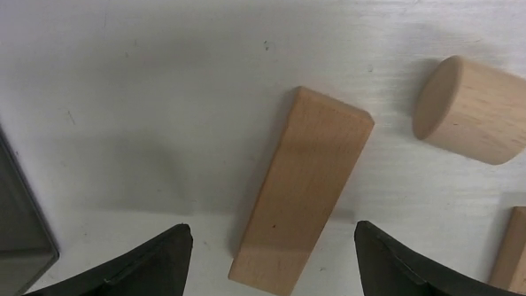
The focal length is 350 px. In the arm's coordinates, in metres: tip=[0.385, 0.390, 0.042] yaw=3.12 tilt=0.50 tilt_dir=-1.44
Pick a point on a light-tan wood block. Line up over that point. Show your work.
Light-tan wood block: at (325, 133)
Where the gripper would land: (272, 229)
Error right in the image ~ 0.021 m
Error up in the image ~ 0.042 m
Image right, in the arm's axes = (cos(yaw), sin(yaw)) = (cos(3.12), sin(3.12)) = (-1.000, 0.022)
Image up, in the arm's axes = (-sin(yaw), cos(yaw)) = (-0.022, -1.000)
Move = error right * image right + error up * image up = 0.021 * (-1.000, 0.022) + 0.042 * (-0.022, -1.000) = (-0.022, -0.042) m
New position = tip + move = (0.385, 0.390) + (-0.022, -0.042) = (0.363, 0.348) m
Length of the move = sqrt((-0.022)**2 + (-0.042)**2) = 0.047 m
Lined up to begin with (within 0.02 m)? 0.047 >= 0.02, so no
